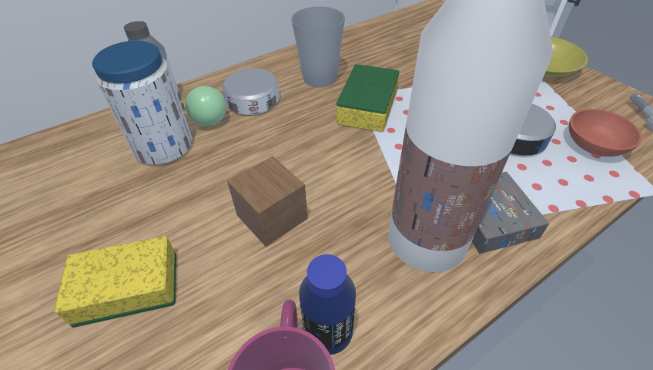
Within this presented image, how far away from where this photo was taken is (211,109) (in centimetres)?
55.3

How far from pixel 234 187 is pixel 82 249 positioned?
0.619ft

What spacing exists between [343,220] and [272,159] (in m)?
0.11

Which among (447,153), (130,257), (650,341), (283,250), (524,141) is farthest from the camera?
(650,341)

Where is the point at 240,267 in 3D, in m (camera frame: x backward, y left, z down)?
(-0.425, 0.092, 0.088)

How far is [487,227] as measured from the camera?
1.377ft

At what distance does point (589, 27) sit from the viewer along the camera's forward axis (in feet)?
7.03

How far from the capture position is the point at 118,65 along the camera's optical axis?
17.32 inches

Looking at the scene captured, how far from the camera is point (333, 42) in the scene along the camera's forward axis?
1.954 ft

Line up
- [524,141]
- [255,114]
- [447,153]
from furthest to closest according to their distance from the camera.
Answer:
[255,114], [524,141], [447,153]

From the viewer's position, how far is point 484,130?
0.28 meters

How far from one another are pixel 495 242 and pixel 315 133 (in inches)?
11.11

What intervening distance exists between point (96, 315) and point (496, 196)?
0.43 meters

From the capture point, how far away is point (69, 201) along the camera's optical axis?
49.3 cm

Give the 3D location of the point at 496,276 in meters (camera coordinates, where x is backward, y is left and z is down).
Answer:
(-0.413, -0.176, 0.095)

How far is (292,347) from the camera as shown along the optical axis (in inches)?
12.43

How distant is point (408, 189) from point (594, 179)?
0.30 metres

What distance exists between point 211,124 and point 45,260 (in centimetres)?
26.0

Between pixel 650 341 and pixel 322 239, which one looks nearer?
pixel 322 239

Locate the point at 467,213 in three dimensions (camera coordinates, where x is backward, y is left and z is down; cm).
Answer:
(-34.6, -12.2, 2.4)

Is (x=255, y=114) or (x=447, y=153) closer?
(x=447, y=153)

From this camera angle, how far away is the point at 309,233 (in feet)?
1.49
